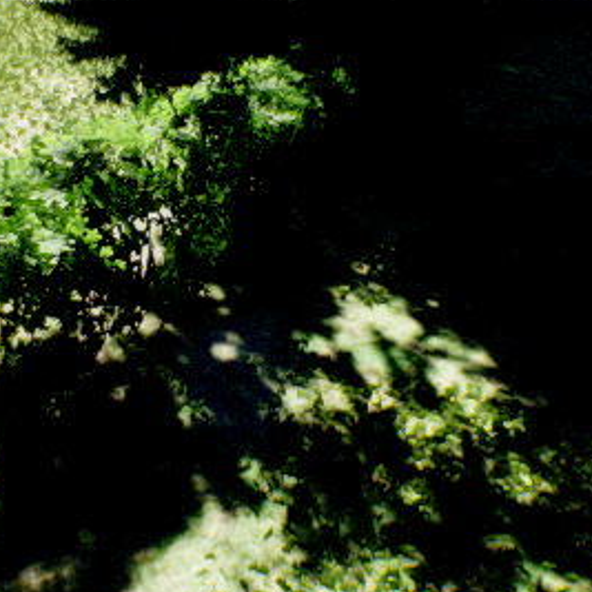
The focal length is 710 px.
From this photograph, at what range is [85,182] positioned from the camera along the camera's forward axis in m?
5.09

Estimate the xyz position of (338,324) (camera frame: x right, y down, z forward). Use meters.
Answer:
(0.37, 0.25, 7.42)

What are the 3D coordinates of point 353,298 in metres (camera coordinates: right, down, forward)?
(0.56, -0.02, 7.96)

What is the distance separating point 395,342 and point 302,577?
3.14 metres

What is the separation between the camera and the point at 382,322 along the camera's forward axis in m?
7.64

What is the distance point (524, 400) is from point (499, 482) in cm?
124

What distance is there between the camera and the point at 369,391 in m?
6.50

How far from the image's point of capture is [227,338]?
678 cm

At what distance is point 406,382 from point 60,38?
456 inches

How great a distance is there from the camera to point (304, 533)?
5.02 metres

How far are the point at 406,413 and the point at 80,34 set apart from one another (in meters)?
12.8

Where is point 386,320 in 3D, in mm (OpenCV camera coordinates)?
(864, 204, 7700)

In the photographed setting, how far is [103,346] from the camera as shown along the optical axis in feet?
20.4

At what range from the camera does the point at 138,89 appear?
493 inches

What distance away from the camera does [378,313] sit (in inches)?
306

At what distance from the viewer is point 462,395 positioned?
268 inches
